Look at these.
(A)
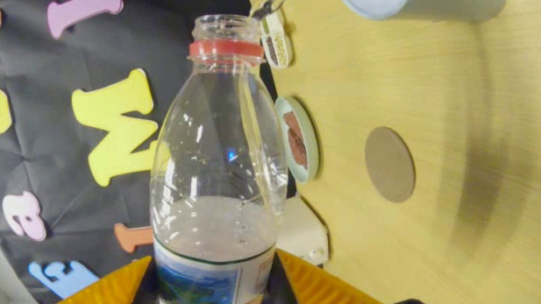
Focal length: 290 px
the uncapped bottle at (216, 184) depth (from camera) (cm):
10.4
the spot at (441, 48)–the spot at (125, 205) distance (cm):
98.1
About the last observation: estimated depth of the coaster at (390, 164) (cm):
37.5
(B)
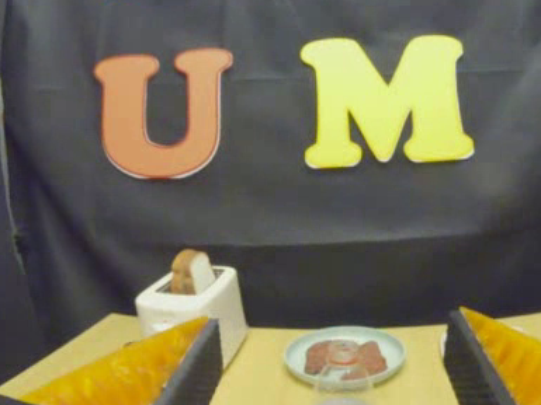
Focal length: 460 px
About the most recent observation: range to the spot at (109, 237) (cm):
99.4
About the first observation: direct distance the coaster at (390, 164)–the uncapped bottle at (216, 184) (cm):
33.0
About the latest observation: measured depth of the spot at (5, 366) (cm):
92.4
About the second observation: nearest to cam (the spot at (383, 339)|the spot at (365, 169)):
spot at (383, 339)
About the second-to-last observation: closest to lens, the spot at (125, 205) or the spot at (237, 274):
spot at (237, 274)
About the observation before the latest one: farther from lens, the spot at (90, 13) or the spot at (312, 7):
spot at (90, 13)
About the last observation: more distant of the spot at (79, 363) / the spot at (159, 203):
spot at (159, 203)
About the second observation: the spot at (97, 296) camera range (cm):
104.5
